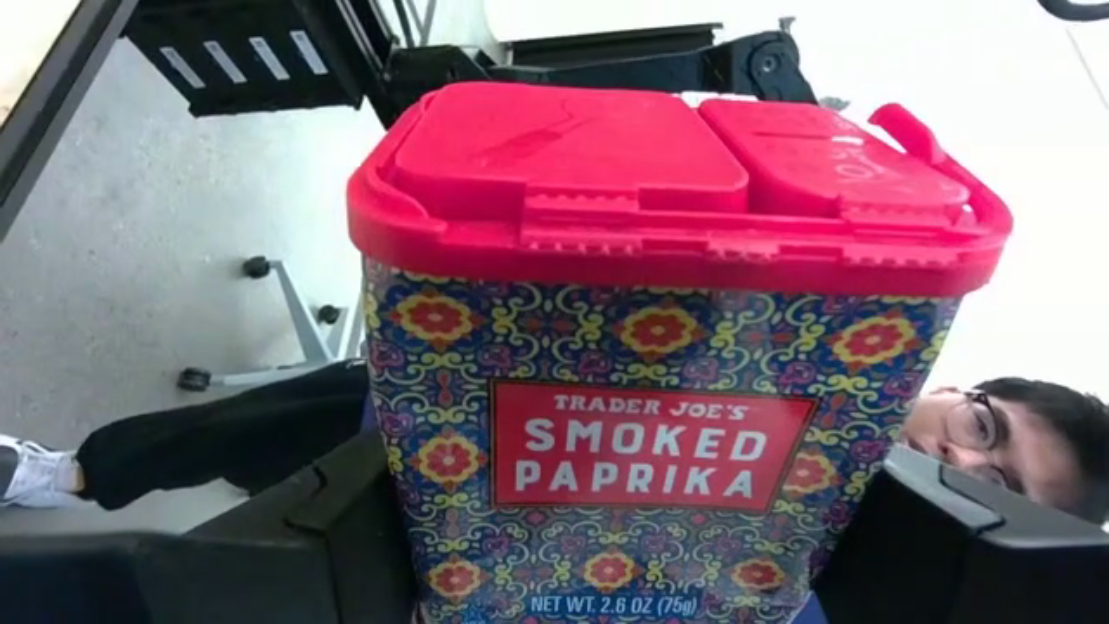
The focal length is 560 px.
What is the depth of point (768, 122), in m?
0.07
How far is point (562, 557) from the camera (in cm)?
7.3
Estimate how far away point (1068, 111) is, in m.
2.46
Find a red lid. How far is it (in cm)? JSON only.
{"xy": [525, 182], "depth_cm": 4.9}
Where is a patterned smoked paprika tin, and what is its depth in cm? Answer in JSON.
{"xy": [671, 276], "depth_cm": 4.9}
